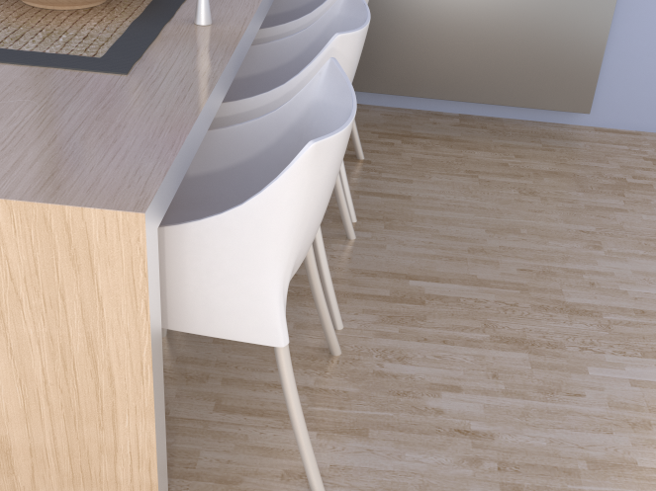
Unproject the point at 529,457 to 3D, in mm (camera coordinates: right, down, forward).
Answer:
(458, 482, 1977)

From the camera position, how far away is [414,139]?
3.45 m

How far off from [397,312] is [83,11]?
3.74 feet

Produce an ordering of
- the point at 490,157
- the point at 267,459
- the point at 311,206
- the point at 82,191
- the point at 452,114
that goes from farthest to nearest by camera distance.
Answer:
the point at 452,114 → the point at 490,157 → the point at 267,459 → the point at 311,206 → the point at 82,191

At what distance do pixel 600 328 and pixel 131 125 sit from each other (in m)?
1.45

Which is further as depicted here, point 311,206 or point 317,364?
point 317,364

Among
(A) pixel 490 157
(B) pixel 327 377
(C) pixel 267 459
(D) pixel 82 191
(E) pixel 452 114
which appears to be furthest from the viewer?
(E) pixel 452 114

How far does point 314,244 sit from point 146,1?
2.57ft

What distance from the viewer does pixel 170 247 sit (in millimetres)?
1587

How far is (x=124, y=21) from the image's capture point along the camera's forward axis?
85.5 inches

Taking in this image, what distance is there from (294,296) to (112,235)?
1110 mm

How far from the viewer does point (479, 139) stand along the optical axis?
3495 mm

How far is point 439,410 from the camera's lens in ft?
6.88

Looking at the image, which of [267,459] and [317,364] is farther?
[317,364]

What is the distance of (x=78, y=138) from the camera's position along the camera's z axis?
1.59m

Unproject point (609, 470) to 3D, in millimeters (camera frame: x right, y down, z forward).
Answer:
(632, 508, 1960)

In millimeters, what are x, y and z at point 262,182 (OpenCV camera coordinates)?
(-148, -144, 2001)

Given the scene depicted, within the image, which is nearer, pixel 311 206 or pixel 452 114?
pixel 311 206

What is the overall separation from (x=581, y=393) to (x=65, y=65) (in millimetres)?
1444

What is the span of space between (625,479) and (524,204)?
4.24 feet

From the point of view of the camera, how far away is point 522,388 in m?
2.19

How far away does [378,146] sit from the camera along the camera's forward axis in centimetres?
337

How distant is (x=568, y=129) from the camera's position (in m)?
3.65
